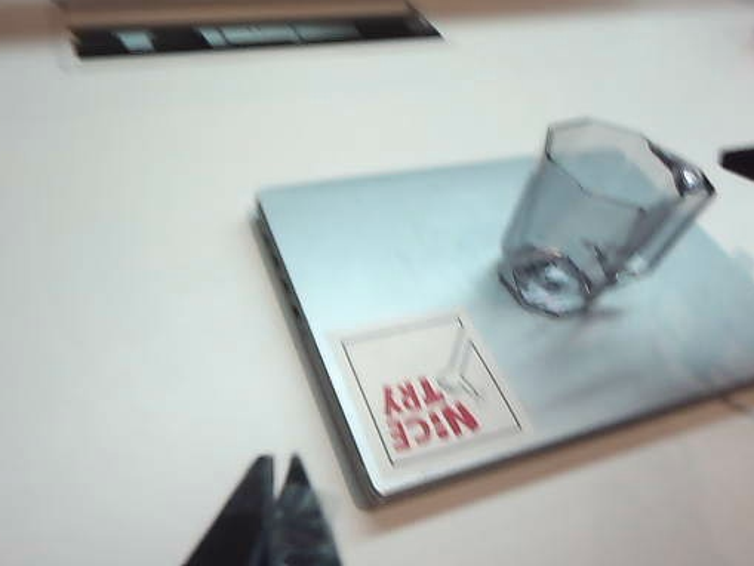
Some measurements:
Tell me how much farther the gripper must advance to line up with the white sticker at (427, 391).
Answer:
around 8.2 in
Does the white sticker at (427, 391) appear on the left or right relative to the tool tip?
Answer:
right
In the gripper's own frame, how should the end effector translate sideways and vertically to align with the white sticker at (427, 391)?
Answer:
2.1 in to the right and 7.3 in down
